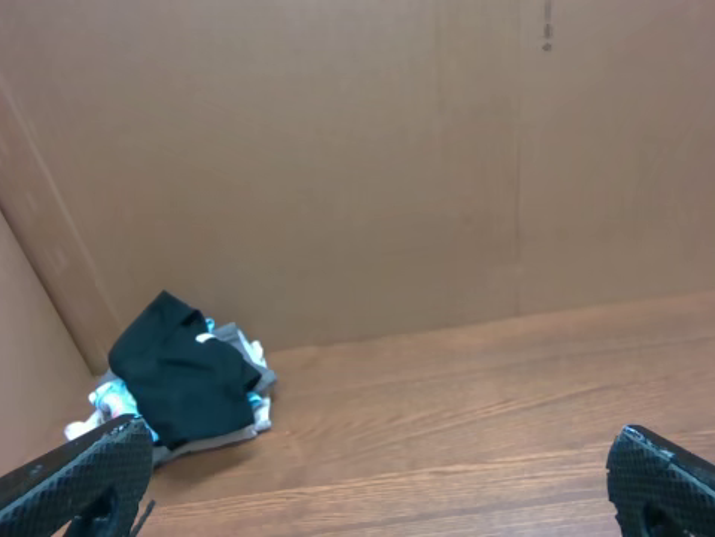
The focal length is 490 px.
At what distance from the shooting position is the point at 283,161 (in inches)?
33.85

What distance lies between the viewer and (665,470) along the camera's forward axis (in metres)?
0.07

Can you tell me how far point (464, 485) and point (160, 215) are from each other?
2.255 feet

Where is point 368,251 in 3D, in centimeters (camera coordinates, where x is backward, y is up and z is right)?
(-93.9, 3.3, 2.3)

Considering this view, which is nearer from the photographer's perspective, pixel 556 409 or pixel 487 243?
pixel 556 409

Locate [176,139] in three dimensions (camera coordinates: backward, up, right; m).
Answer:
(-0.842, 0.220, -0.307)

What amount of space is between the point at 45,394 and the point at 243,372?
0.44m

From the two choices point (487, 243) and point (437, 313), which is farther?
point (437, 313)

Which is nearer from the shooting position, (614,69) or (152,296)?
(614,69)

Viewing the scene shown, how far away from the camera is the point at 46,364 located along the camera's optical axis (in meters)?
0.95

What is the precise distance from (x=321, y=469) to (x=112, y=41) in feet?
2.40

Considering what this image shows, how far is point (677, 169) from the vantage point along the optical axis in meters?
0.88

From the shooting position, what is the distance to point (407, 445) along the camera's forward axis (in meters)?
0.73

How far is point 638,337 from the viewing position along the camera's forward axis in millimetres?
876

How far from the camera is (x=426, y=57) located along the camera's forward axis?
2.573ft

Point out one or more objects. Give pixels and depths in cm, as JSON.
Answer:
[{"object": "brown cardboard wall", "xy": [382, 164], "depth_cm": 86.4}, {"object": "black garment", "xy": [180, 372], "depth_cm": 76.5}]

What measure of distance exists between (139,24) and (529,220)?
0.74 m

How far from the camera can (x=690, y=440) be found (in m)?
0.65
